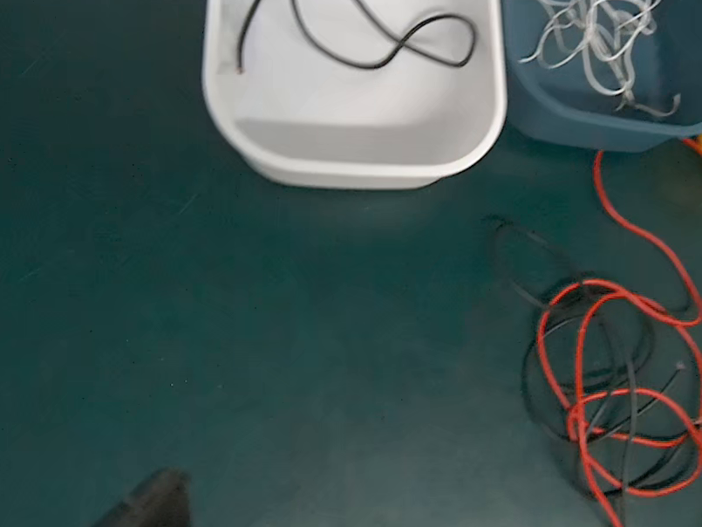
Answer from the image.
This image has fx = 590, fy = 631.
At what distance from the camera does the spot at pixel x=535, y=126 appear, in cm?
36.2 cm
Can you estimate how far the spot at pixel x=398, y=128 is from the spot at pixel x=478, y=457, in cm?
19.6 cm
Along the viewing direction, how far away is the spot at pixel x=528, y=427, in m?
0.361 m
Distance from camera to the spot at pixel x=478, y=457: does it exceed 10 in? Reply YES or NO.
YES
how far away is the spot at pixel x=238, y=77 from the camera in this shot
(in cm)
36.1 cm
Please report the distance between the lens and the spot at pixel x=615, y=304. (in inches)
15.0 in
